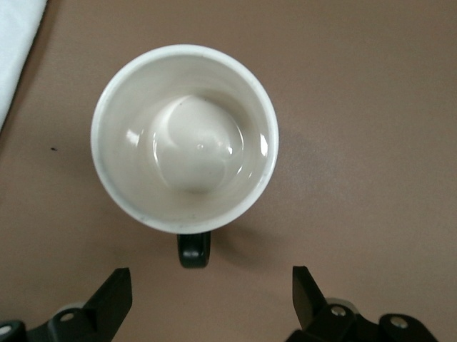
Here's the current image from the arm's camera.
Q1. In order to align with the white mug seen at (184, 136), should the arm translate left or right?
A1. left

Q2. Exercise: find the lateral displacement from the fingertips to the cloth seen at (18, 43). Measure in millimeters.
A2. 150 mm left

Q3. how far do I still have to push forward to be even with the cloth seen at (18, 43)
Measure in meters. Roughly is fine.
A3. 0.07 m

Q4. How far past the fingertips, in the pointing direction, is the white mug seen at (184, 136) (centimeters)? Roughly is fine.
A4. 6 cm

